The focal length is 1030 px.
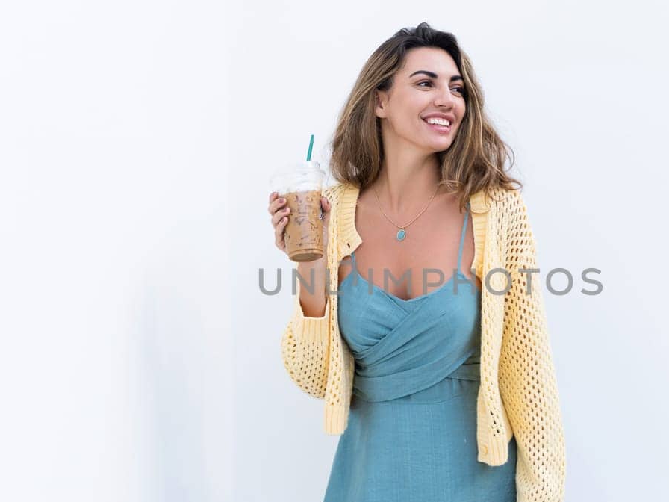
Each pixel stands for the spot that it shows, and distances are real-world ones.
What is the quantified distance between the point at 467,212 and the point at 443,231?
0.20ft

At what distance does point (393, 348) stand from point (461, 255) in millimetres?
224

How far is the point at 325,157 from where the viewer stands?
8.59 ft

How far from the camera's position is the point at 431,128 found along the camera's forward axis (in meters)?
1.95

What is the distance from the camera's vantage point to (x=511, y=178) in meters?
2.04

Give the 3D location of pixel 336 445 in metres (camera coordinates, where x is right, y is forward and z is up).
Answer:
(0.01, 2.59, -0.49)

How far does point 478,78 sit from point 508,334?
80cm

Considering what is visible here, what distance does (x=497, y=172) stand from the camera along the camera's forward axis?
1.99 metres

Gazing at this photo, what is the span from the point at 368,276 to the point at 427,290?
128 mm

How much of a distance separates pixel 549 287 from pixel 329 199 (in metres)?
0.72

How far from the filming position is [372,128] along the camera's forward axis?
206 centimetres

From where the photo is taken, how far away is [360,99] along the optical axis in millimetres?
2034

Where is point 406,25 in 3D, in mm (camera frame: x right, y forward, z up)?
(182, 2582, 565)

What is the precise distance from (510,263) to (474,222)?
106 millimetres

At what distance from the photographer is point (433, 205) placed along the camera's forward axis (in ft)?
6.62

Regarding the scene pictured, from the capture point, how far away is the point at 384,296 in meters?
1.92

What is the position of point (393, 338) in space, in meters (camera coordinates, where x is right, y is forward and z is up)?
(0.11, 1.90, -0.16)

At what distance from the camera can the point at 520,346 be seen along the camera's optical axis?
194 centimetres
